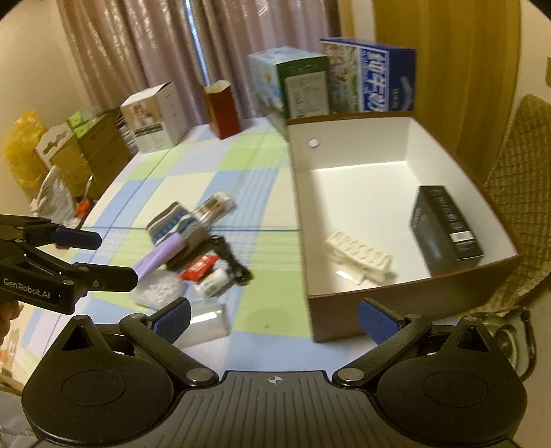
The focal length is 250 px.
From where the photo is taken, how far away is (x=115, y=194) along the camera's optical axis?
0.595 m

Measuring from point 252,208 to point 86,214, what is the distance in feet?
3.277

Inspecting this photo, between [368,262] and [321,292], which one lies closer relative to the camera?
[368,262]

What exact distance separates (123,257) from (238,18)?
1391 millimetres

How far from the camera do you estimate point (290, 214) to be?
437 mm

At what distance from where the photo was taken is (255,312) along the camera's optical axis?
328 millimetres

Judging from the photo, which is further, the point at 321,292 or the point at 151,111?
the point at 151,111

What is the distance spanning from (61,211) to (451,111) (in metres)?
1.671

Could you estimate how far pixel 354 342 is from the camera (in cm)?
27.6

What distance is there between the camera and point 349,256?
30.6cm

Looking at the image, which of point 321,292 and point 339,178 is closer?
point 321,292

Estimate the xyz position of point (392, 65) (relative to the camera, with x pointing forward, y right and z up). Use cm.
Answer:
(40.0, 24.1, 35.4)

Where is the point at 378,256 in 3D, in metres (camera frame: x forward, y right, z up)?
(0.296, 0.126, -0.021)

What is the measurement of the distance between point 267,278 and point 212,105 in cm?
47.9

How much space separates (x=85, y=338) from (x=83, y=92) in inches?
88.03

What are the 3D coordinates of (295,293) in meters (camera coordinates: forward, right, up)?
(0.338, 0.027, -0.072)

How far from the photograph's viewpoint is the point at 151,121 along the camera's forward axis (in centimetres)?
62.9

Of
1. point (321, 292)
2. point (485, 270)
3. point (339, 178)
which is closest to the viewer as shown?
point (485, 270)

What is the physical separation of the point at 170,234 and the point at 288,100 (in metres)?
0.370

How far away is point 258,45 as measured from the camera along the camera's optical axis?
1.149 meters

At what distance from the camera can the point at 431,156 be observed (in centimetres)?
36.5

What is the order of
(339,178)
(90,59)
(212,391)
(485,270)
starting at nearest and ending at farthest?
(212,391) → (485,270) → (339,178) → (90,59)

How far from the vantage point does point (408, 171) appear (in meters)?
0.456
